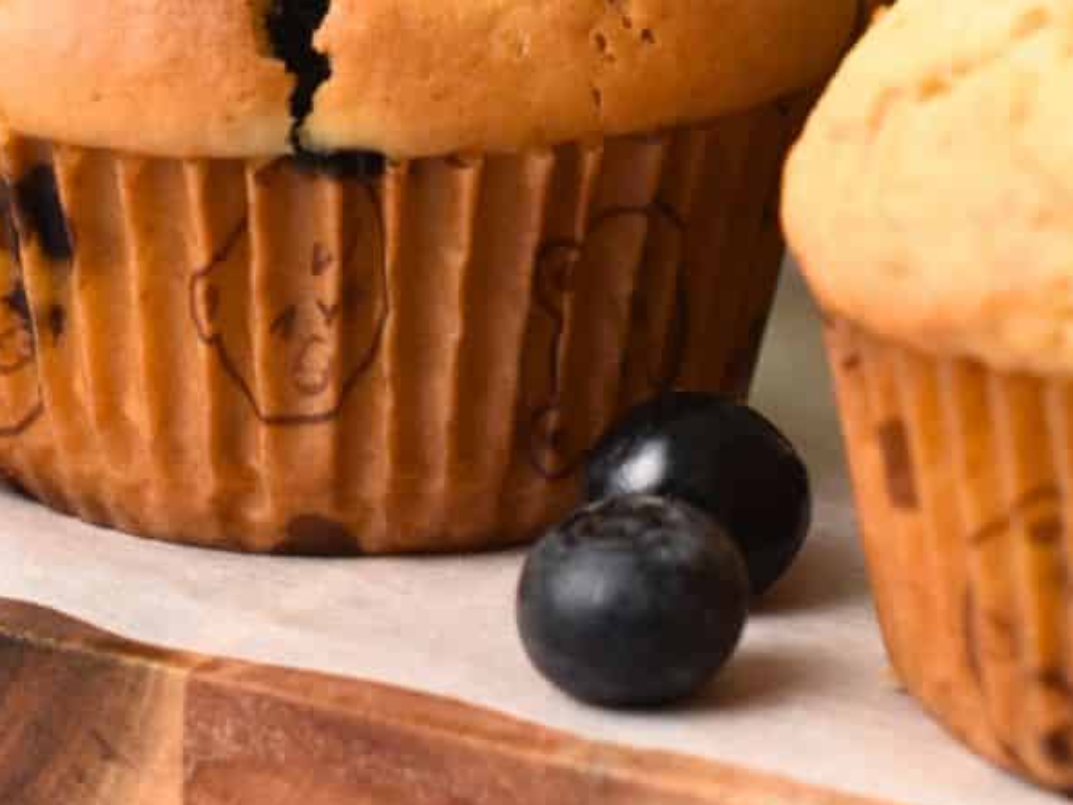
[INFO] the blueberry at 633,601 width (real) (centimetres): 1.5
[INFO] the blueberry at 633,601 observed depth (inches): 15.3
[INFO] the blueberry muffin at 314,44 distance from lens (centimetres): 41.4
